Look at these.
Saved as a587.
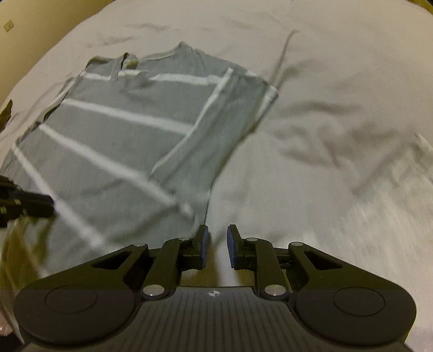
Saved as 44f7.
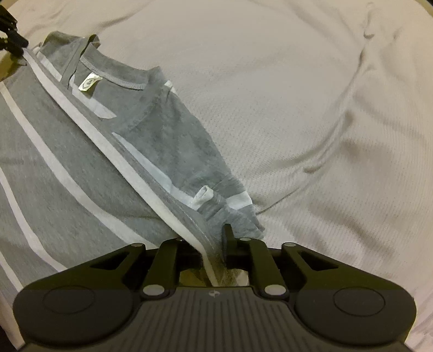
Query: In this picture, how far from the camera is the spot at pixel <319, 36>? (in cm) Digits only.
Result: 19.0
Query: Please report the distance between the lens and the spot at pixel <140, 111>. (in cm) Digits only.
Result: 16.3
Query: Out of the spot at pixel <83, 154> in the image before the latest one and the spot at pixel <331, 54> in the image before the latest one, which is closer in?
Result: spot at pixel <331, 54> in the image before the latest one
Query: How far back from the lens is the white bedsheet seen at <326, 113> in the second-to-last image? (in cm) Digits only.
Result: 17.8
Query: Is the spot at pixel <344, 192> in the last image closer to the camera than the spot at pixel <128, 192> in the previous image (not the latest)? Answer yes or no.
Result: Yes
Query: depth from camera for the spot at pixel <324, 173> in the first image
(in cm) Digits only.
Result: 16.3
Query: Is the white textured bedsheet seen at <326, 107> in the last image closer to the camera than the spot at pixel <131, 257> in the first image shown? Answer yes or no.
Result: No
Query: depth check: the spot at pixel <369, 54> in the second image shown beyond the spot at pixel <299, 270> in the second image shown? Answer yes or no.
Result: Yes
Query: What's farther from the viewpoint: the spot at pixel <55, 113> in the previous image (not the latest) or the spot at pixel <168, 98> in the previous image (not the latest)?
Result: spot at pixel <55, 113> in the previous image (not the latest)
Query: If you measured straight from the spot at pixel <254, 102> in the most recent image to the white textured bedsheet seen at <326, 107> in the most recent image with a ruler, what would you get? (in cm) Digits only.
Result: 7.2
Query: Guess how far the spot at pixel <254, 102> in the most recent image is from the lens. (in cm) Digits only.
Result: 17.3
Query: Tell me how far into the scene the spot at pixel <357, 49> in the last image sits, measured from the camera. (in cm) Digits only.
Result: 17.8
